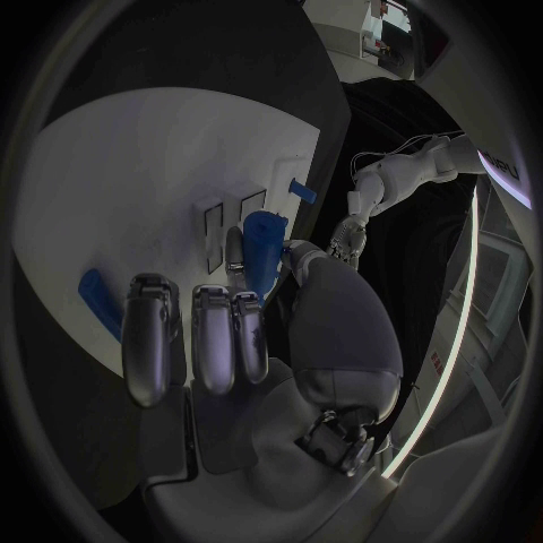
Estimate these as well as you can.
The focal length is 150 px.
Depth of the spot at 281,174 from the viewer?

18.8 centimeters

the depth at the spot at 189,115?

6.7 centimeters

Find which of the spot at 372,259 and the spot at 242,161 lies farther from the camera.

the spot at 372,259

Pick the nearer of the spot at 203,117 and the spot at 367,198.

the spot at 203,117

